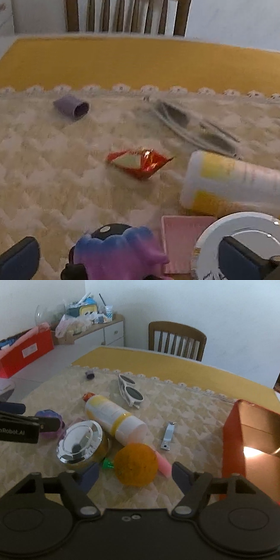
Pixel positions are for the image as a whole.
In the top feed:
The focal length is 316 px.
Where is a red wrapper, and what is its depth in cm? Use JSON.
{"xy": [139, 161], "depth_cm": 24.7}
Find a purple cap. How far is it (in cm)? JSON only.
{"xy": [71, 106], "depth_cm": 30.8}
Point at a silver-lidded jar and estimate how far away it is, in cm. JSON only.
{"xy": [249, 230], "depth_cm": 18.3}
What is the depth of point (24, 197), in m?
0.238
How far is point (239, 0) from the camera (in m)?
1.052
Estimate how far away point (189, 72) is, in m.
0.407
